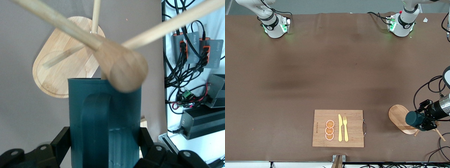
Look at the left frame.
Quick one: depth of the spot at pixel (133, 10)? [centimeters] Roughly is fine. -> 34 centimeters
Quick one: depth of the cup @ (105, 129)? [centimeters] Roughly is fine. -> 9 centimeters
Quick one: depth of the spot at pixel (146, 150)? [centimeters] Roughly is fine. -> 12 centimeters
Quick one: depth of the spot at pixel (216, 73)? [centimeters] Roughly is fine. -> 51 centimeters
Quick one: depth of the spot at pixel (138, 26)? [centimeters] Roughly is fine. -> 36 centimeters
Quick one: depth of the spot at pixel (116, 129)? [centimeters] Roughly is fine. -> 12 centimeters
